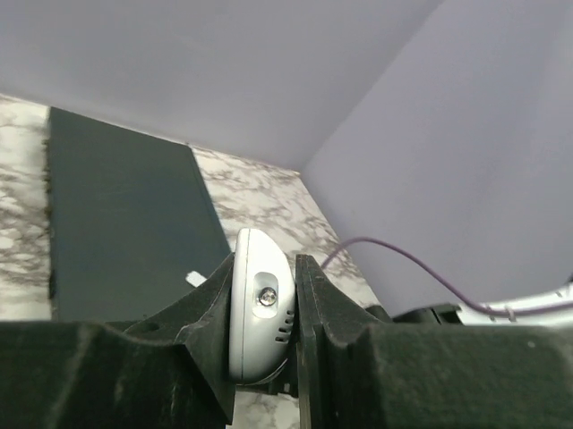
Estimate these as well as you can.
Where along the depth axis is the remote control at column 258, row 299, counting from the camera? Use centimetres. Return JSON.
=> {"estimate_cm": 9.8}
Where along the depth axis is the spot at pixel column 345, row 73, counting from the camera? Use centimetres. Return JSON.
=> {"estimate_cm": 99.5}
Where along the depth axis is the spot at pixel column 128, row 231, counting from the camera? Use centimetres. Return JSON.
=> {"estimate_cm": 54.8}
